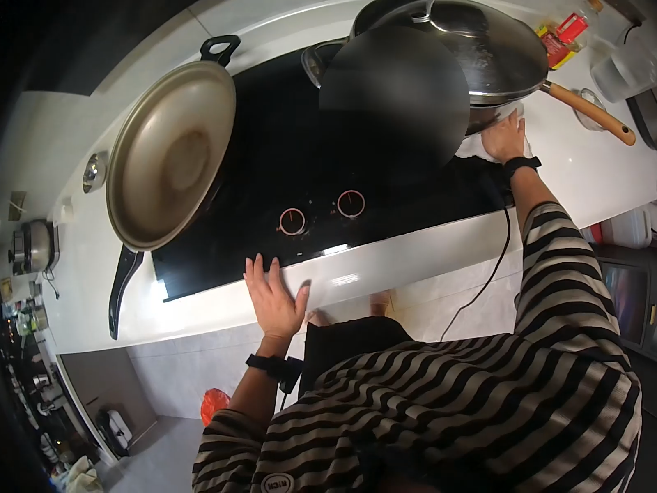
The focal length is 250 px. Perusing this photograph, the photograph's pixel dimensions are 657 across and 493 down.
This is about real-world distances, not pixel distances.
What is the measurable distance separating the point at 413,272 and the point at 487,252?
0.478 ft

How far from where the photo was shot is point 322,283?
0.44m

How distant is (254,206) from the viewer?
57.7 cm

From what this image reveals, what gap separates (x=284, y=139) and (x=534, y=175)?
511 mm

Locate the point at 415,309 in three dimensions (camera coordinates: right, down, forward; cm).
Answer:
(42.2, 30.9, 115.8)

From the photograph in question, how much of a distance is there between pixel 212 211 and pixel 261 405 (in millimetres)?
428

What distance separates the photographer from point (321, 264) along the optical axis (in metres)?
0.43

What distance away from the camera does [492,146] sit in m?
0.34

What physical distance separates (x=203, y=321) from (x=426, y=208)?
0.54 metres

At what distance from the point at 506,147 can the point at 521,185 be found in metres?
0.10

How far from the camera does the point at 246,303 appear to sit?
46.1 cm

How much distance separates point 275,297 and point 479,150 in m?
0.44

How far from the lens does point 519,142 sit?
13.41 inches

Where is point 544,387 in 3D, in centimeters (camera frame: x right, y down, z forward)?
(16.3, 10.9, 11.8)

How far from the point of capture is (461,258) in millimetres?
395

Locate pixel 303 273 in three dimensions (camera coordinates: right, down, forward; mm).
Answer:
(-44, 46, 442)

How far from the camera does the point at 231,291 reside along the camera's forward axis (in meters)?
0.46

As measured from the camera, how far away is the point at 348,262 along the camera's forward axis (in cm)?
42.6
